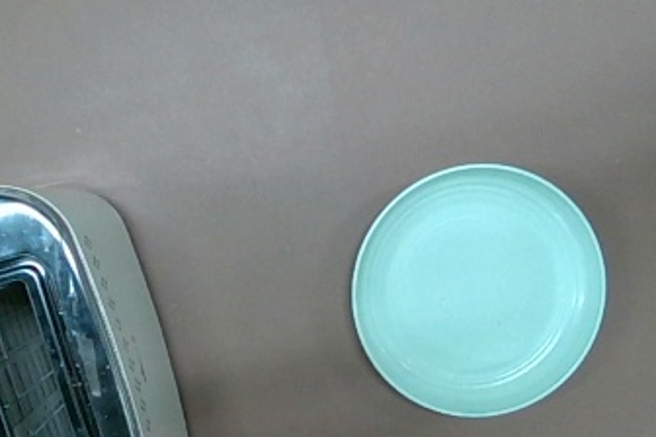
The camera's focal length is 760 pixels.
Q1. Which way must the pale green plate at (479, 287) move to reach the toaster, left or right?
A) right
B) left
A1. B

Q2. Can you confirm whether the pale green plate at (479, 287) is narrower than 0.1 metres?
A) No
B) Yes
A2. A

